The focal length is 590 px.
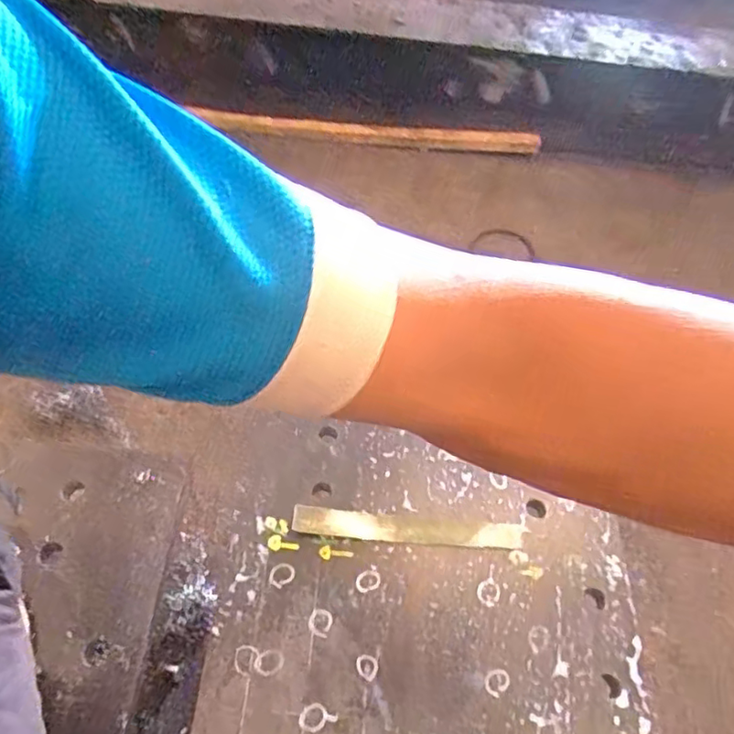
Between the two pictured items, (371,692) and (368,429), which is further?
(368,429)

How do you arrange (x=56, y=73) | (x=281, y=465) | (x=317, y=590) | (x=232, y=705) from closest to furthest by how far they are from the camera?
(x=56, y=73), (x=232, y=705), (x=317, y=590), (x=281, y=465)

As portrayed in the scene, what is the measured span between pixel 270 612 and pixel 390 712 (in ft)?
0.527

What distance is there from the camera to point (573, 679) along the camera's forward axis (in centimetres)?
63.1

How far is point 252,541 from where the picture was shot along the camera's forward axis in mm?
692

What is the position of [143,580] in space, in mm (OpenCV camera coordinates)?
(-254, 243, 666)

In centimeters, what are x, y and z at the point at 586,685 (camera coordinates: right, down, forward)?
(23.5, 34.1, 63.0)

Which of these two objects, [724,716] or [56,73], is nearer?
[56,73]

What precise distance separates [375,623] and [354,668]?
0.050 meters

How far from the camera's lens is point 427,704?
1.985ft

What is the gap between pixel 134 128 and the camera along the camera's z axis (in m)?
0.150

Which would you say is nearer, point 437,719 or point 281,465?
point 437,719

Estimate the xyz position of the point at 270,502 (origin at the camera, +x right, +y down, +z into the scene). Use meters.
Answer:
(-0.119, 0.167, 0.721)

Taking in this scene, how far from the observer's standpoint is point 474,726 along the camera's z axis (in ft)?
1.960

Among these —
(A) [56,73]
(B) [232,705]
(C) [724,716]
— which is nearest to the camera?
(A) [56,73]

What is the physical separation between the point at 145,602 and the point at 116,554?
0.225ft

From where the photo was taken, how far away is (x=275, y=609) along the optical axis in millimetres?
648

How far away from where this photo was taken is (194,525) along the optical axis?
70.0 cm

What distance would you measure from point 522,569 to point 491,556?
0.037m

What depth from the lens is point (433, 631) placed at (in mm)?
649

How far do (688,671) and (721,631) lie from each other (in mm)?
131

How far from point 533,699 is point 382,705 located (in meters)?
0.160

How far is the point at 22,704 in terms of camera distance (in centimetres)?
37.0
